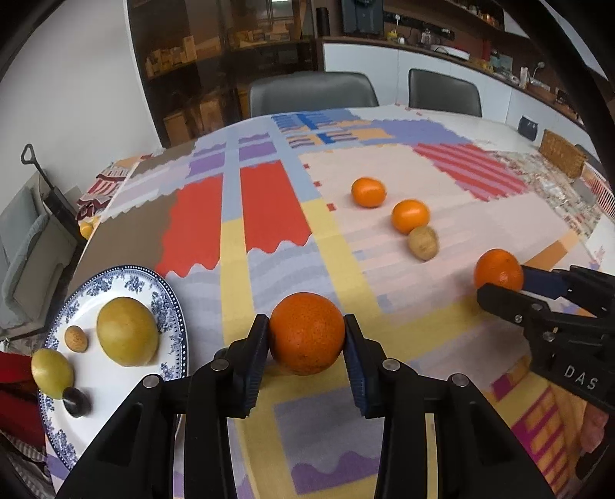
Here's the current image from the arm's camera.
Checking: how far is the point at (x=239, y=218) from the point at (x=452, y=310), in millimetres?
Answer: About 215 mm
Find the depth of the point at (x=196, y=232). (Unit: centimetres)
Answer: About 23.2 cm
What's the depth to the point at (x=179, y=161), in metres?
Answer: About 0.382 m
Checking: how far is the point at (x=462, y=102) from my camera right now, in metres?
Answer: About 0.626 m
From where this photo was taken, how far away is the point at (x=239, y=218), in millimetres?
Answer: About 238 mm
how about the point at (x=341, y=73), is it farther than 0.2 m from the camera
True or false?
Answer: True
